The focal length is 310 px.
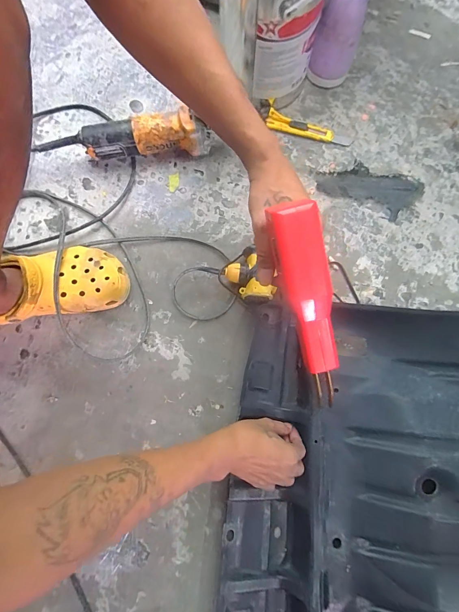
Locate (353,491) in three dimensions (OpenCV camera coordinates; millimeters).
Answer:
(169, 253, 420)

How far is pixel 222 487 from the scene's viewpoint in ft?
1.51

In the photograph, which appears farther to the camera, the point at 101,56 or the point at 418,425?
the point at 101,56

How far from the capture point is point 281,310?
49.6 centimetres

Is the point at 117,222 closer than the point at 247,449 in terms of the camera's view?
No

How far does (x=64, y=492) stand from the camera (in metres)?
0.24

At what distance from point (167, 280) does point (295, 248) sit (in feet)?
1.00

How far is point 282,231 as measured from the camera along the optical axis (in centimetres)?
27.4

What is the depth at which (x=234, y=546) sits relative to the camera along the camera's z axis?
0.42 meters

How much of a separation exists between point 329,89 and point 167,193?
1.258 ft

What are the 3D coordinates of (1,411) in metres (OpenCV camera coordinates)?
(-0.359, 0.165, 0.483)

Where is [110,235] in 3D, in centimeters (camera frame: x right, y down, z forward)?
(-21.2, -12.6, 54.6)

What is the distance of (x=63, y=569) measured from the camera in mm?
220

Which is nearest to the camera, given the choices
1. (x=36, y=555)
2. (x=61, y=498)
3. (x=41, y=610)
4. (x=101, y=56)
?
(x=36, y=555)

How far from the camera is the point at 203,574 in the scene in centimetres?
43.7

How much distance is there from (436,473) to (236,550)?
0.28m

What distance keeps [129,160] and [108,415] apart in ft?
1.48

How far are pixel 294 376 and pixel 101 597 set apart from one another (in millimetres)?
412

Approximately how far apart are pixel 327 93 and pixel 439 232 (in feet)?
1.13

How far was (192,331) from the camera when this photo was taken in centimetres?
51.0

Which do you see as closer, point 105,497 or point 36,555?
point 36,555

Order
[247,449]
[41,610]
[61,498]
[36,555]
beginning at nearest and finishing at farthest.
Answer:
[36,555] → [61,498] → [247,449] → [41,610]

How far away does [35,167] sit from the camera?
0.57m
